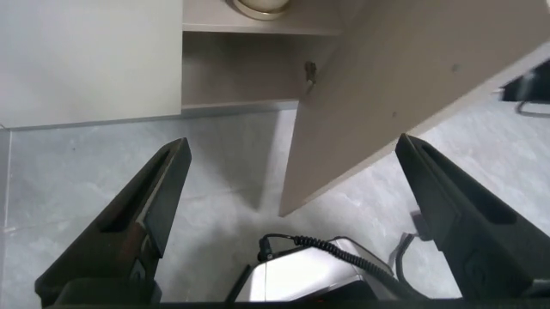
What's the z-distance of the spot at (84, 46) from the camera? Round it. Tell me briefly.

The depth of the spot at (84, 46) is 48 centimetres.

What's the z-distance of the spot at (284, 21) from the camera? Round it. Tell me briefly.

The depth of the spot at (284, 21) is 58 centimetres.

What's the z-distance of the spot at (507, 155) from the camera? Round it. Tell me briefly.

The depth of the spot at (507, 155) is 128 centimetres.

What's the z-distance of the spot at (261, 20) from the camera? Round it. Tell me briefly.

The depth of the spot at (261, 20) is 54 centimetres.

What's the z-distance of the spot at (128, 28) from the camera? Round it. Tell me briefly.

The depth of the spot at (128, 28) is 47 centimetres.

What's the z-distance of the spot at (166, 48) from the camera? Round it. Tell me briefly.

The depth of the spot at (166, 48) is 53 centimetres.

